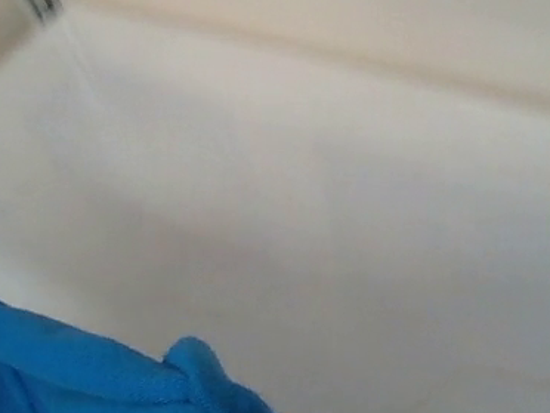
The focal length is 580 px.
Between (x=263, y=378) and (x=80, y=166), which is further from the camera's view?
(x=80, y=166)

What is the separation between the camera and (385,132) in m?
0.519

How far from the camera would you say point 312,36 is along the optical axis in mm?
586

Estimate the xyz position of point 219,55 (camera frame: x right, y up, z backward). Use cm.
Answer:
(-6.0, 16.0, -63.0)

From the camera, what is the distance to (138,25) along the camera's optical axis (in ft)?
2.285

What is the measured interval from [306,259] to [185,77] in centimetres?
26.8

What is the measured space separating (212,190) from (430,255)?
0.197 meters

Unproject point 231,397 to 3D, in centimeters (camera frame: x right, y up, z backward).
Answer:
(-0.7, -3.2, -9.6)

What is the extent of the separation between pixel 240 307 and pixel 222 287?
0.078 feet

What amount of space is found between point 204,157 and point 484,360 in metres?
0.297

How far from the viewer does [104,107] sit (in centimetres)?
62.0

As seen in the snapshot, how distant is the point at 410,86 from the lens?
54.6 cm

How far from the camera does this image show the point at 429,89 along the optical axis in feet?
1.771

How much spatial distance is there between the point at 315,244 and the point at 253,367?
0.111 metres

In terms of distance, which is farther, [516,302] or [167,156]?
[167,156]

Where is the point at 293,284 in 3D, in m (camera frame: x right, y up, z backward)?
(0.014, -0.061, -0.447)

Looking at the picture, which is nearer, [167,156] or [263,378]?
[263,378]

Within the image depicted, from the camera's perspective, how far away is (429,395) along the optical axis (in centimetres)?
37.8

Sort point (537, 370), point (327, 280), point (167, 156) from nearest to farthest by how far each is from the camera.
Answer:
point (537, 370) → point (327, 280) → point (167, 156)

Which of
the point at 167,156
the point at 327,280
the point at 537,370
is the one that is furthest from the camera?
the point at 167,156

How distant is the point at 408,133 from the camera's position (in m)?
0.514

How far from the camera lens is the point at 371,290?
431 mm

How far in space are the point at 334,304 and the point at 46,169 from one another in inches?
13.14
